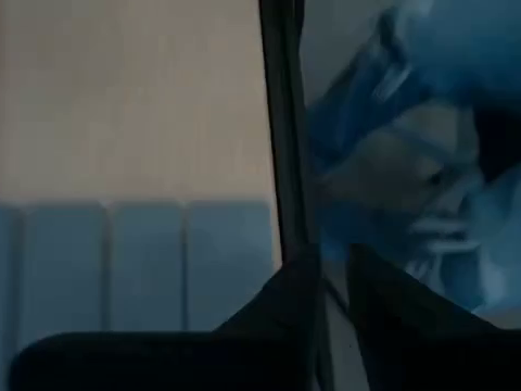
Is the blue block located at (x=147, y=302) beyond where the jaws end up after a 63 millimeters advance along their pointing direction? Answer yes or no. No
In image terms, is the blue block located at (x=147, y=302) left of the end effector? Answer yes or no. Yes
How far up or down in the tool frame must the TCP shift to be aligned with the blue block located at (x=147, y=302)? 44 millimeters down
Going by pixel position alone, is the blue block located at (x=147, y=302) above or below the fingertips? Below
